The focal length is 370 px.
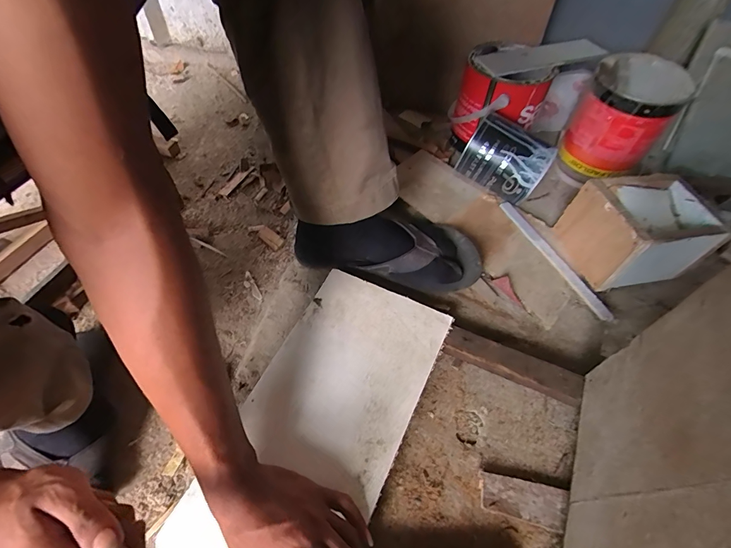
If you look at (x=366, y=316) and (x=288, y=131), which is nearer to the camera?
(x=288, y=131)

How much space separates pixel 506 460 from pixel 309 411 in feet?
0.739

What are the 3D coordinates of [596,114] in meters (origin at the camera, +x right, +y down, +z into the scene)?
(0.402, -0.278, 0.635)

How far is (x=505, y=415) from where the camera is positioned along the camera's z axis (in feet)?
1.431

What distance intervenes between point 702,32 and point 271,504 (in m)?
0.973

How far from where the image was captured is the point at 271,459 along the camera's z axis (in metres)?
0.372

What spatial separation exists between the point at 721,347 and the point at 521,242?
0.355 m

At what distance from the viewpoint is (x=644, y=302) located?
1.765ft

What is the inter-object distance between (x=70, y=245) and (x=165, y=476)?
1.011ft

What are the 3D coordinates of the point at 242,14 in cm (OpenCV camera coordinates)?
(-10.2, -21.6, 30.5)

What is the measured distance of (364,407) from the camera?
1.321ft

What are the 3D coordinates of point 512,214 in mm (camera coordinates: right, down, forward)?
(246, -100, 613)

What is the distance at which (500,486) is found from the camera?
0.383 metres

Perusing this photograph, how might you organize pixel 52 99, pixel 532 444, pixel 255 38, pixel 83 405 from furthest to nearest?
pixel 532 444 > pixel 83 405 > pixel 255 38 > pixel 52 99

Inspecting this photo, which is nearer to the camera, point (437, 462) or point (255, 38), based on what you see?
point (255, 38)

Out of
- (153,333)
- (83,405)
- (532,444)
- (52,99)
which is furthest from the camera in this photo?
(532,444)

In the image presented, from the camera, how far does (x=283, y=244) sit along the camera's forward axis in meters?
0.612

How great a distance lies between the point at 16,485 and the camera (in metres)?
0.266

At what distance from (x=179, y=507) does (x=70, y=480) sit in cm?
12.1

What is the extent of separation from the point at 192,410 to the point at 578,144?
2.478 ft

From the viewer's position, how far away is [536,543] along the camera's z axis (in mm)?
363

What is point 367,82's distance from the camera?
344 mm

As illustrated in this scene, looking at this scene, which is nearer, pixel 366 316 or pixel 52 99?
pixel 52 99
